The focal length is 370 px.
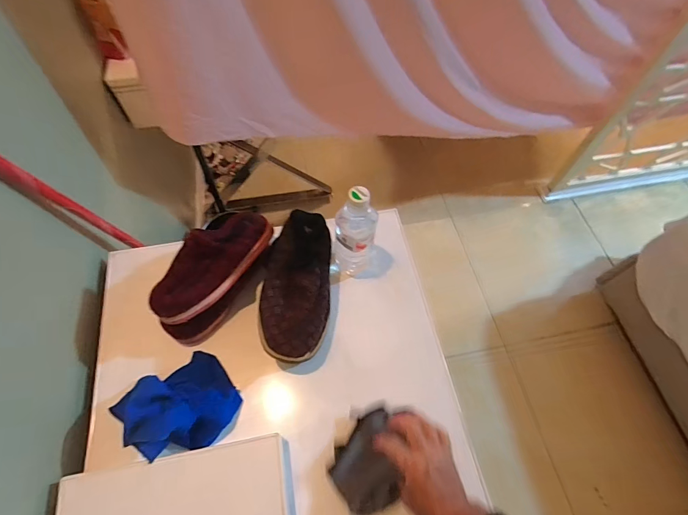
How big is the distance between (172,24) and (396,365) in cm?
75.4

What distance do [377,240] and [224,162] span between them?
4.099 ft

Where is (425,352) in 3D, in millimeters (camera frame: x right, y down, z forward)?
(144, 167, 653)

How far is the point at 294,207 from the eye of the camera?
5.825 feet

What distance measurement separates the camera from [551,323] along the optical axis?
4.661ft

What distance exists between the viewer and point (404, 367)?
0.647 meters

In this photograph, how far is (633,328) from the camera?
4.257ft

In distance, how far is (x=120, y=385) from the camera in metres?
0.628

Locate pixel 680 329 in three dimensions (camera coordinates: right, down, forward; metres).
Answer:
(1.006, 0.216, 1.106)

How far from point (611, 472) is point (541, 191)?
1154mm

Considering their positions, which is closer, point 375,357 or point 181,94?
point 375,357

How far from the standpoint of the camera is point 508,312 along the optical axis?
1.482 metres

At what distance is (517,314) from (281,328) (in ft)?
3.912

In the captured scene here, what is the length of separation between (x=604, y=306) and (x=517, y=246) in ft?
1.271

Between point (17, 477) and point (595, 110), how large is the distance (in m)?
1.742

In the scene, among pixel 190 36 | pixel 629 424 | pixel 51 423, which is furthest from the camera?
pixel 629 424

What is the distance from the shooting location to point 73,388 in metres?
0.599

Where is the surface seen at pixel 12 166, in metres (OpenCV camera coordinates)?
(-0.478, -0.131, 0.534)

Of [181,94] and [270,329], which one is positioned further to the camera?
[181,94]

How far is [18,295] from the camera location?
520mm

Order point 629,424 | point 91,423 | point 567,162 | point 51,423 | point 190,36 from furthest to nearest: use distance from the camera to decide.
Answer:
point 567,162
point 629,424
point 190,36
point 91,423
point 51,423

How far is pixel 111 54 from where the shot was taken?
3.082 ft

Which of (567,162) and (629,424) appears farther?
(567,162)
